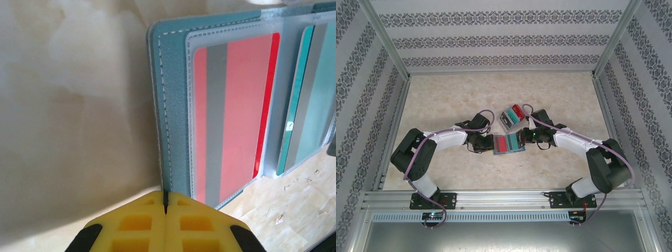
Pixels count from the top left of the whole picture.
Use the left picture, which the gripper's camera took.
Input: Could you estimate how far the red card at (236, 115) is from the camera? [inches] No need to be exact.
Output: 4 inches.
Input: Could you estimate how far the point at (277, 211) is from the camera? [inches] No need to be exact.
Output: 7 inches.
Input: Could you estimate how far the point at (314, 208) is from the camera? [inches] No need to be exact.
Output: 9 inches.
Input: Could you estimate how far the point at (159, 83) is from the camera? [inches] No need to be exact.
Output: 3 inches.
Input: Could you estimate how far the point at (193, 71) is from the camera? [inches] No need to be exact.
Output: 3 inches.
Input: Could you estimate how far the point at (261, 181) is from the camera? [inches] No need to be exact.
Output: 6 inches.
